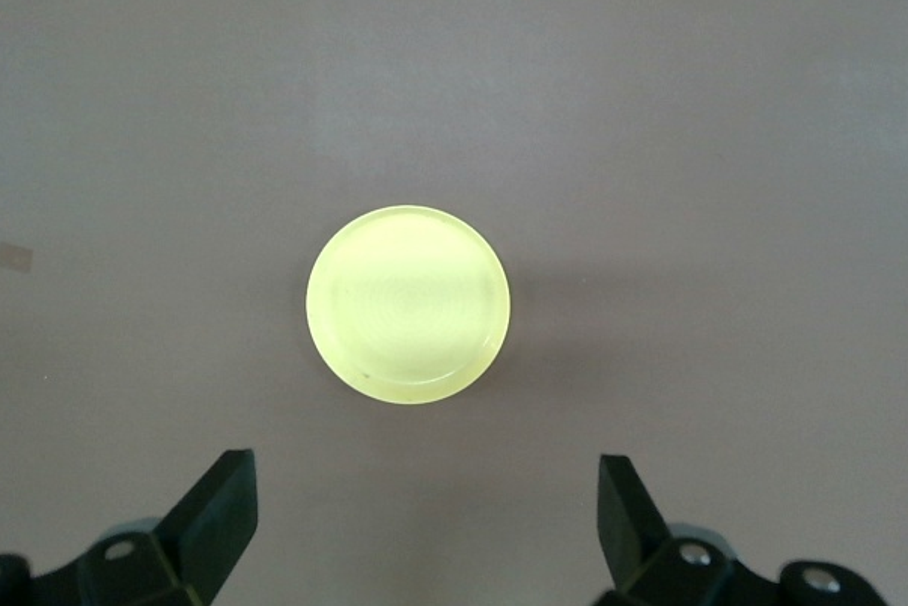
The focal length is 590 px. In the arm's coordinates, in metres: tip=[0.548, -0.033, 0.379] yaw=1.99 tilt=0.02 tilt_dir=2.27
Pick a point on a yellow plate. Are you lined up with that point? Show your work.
Yellow plate: at (408, 303)
Where the gripper would land: (448, 272)
Error right in the image ≈ -0.038 m
Error up in the image ≈ -0.029 m
Image right, in the arm's axes = (cos(yaw), sin(yaw)) = (cos(1.99), sin(1.99)) = (-0.407, 0.913)
Image up, in the arm's axes = (-sin(yaw), cos(yaw)) = (-0.913, -0.407)
Move = error right × image right + error up × image up = -0.038 × (-0.407, 0.913) + (-0.029) × (-0.913, -0.407) = (0.042, -0.023) m
New position = tip + move = (0.548, -0.033) + (0.042, -0.023) = (0.590, -0.056) m
Length of the move = √(0.042² + (-0.023)²) = 0.048 m
Lined up (within 0.02 m)? 0.048 ≥ 0.02, so no
